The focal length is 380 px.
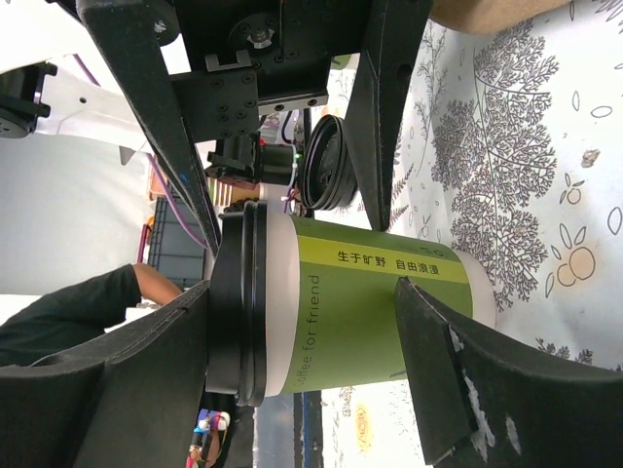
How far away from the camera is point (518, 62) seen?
17.0 centimetres

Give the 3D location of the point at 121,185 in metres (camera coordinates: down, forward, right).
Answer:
(-0.392, 2.842, -1.425)

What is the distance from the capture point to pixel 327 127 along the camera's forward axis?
14.93 inches

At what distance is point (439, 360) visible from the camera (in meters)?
0.096

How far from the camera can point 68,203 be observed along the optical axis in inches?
106.84

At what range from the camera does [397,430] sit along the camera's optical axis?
24.7 centimetres

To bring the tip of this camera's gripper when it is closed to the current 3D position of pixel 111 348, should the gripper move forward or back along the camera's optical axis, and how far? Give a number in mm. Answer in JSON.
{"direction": "back", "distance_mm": 68}

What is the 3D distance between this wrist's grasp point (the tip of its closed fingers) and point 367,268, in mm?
24

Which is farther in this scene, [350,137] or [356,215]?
[356,215]

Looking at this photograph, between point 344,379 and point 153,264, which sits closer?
point 344,379

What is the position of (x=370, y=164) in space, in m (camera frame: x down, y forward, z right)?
(-0.037, 0.192, 0.029)

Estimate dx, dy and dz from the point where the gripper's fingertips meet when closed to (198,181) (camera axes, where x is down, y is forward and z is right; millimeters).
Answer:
(-44, 17, -48)

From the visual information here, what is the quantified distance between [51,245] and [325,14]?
9.859 ft

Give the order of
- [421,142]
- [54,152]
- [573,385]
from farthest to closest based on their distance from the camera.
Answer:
[54,152]
[421,142]
[573,385]

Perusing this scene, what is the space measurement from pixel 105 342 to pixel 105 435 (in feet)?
0.081

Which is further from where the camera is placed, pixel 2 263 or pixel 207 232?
pixel 2 263

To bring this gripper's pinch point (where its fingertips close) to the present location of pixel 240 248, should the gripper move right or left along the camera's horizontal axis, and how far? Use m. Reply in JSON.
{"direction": "left", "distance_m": 0.025}

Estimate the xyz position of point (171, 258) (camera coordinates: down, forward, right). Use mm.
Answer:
(128, 2365, -868)

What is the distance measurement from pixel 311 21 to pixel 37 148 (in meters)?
3.401

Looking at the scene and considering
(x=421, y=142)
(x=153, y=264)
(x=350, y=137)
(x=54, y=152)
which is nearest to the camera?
(x=350, y=137)

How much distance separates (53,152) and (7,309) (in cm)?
119.5

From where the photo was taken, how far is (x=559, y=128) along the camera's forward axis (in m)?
0.147

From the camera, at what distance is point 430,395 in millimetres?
103

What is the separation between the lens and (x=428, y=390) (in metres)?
0.104

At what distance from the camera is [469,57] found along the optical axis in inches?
8.08

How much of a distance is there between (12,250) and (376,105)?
10.161 feet

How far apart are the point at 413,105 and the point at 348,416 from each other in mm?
256
